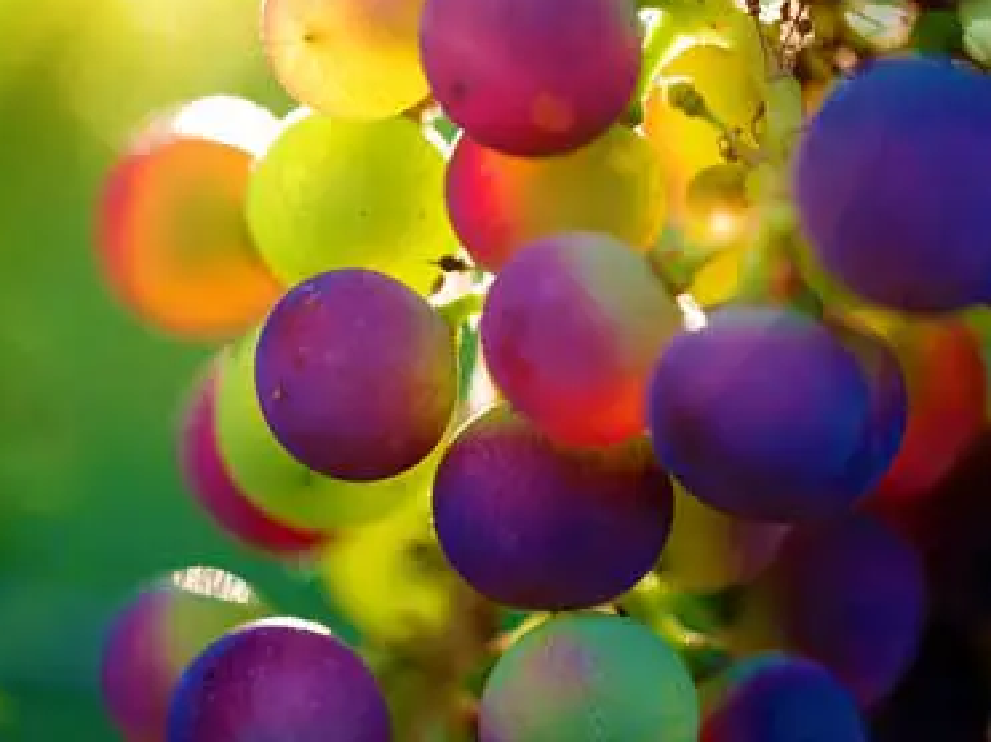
Input: How far do you reckon the ripening grape at (920, 188) is from the yellow-green grape at (289, 473)? Report lengths in cm.
Output: about 5cm
